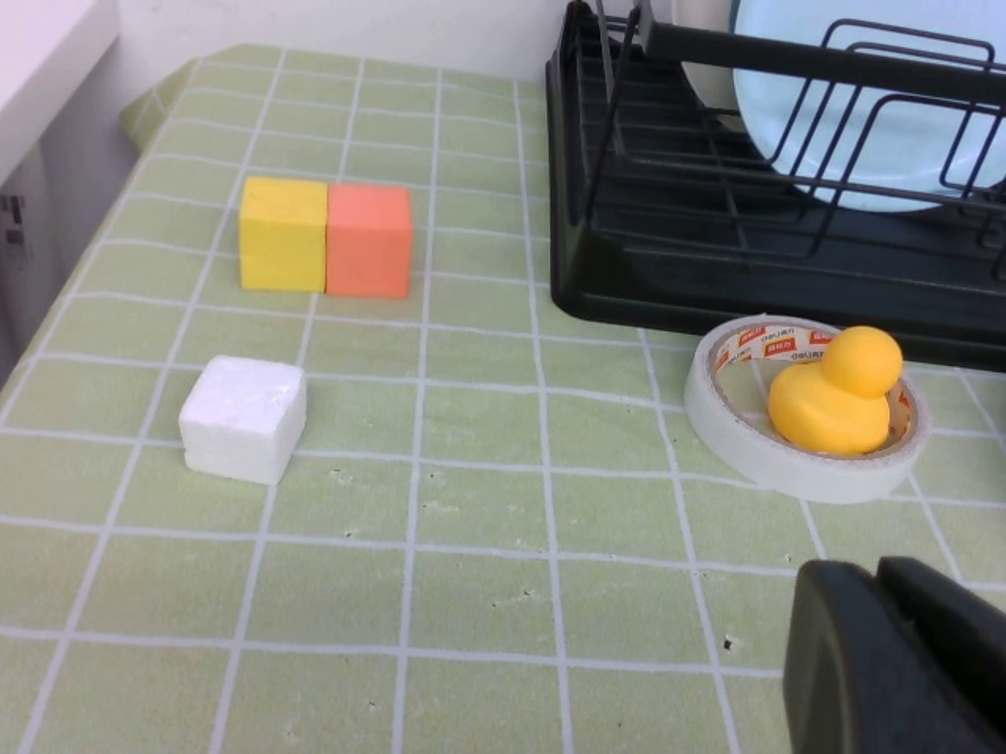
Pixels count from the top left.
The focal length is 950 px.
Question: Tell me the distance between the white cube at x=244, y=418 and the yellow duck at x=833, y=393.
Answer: 0.232 m

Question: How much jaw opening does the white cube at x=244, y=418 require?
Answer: 0.045 m

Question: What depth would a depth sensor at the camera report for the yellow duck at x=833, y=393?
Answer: 0.388 m

